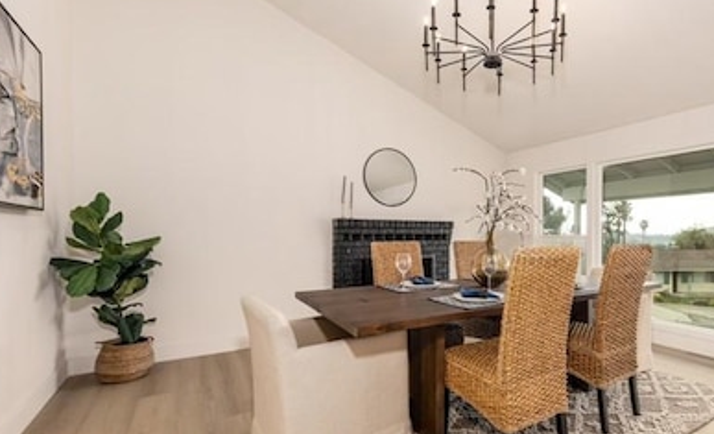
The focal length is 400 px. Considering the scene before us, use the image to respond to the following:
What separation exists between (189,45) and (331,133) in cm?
138

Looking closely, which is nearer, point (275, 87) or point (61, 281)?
point (61, 281)

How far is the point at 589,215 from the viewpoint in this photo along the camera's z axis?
411 centimetres

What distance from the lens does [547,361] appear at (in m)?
1.58

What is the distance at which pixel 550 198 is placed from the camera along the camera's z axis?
478 centimetres

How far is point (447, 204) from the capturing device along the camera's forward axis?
16.0 ft

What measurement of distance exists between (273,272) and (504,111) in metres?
3.02

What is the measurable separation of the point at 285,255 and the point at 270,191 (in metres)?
0.64

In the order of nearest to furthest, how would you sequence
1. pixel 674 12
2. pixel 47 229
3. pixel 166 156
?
pixel 674 12 → pixel 47 229 → pixel 166 156

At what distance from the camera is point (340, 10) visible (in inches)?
151

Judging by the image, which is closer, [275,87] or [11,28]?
[11,28]

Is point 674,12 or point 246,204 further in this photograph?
point 246,204

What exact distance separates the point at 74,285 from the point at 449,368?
2.44 metres

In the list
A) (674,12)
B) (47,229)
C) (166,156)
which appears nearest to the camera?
(674,12)

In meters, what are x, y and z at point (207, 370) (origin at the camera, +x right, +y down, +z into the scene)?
(-1.09, 1.22, 3.42)

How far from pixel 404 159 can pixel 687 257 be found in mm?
3143

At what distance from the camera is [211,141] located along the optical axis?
396cm

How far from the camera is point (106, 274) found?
9.94 feet

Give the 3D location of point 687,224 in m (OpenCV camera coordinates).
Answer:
(3.23, 0.07, 3.22)

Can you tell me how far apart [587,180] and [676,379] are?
2.43 meters

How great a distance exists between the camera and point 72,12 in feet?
12.1

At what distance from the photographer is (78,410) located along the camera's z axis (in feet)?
9.13

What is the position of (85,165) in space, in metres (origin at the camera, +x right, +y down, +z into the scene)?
(-1.99, -0.38, 3.68)
